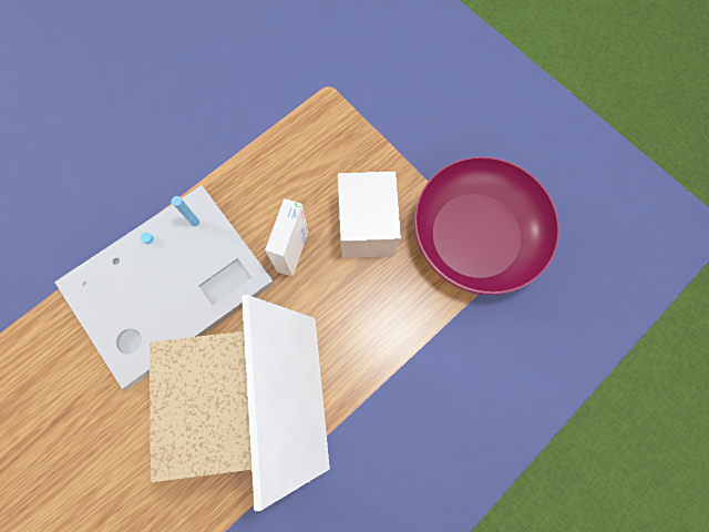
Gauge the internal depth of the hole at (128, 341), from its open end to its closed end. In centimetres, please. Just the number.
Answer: 0.7
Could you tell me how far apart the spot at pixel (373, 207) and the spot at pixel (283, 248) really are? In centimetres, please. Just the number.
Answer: 10.0
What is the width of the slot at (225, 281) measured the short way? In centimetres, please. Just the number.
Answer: 2.6
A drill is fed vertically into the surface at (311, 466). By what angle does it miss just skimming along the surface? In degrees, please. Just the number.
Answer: 16
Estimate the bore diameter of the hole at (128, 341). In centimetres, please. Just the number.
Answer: 2.6
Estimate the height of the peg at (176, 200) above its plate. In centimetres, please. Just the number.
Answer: 5.9
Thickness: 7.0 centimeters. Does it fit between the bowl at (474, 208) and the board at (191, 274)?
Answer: Yes
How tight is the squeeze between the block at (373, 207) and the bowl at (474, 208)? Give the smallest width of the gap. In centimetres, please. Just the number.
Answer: 1.9
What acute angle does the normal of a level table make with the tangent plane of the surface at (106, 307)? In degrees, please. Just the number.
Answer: 90
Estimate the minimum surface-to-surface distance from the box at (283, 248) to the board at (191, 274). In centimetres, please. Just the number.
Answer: 1.0
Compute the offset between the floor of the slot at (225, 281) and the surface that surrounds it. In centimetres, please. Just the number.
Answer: 0.5
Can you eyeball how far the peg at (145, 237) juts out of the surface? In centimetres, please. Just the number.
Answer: 0.8
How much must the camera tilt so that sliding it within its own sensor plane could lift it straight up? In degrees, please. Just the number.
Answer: 75
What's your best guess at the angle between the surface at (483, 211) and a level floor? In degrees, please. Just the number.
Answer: 0
